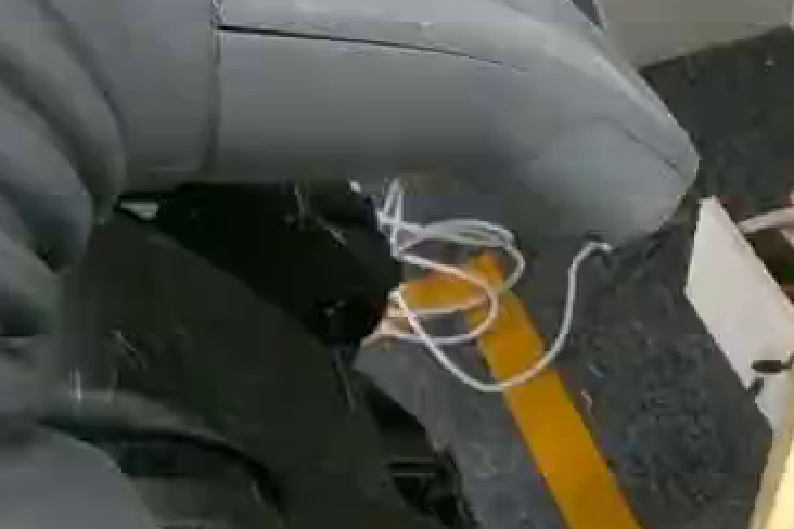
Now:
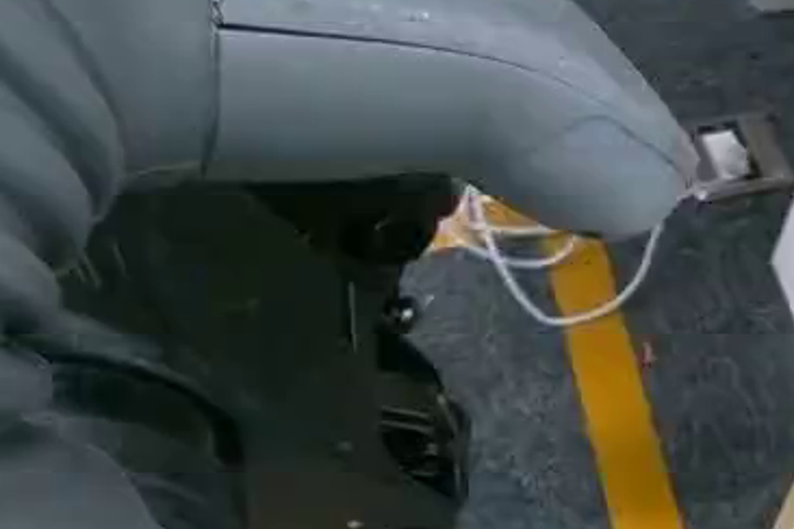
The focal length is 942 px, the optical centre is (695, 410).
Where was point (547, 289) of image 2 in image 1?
[479, 359]
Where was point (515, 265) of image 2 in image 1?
[445, 343]
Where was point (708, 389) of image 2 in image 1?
[650, 422]
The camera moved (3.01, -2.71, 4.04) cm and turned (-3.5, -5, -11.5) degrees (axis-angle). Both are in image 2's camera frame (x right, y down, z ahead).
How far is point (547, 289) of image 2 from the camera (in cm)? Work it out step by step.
Match in image 1: (479, 359)
Lens distortion: small
Corrected for the turn = (479, 359) rotated by (3.5, 5, 11.5) degrees = (582, 269)
Parallax in x = 582 - 547 = 35 px
Pixels from centre = 582 - 695 = -113 px
Depth = (focal length × move right - pixels from centre × move ahead) / parallax = (942 × 3.01 - (-113) × 4.04) / 35 = (2835.42 - (-456.52)) / 35 = 3291.94 / 35 = 94.1 cm
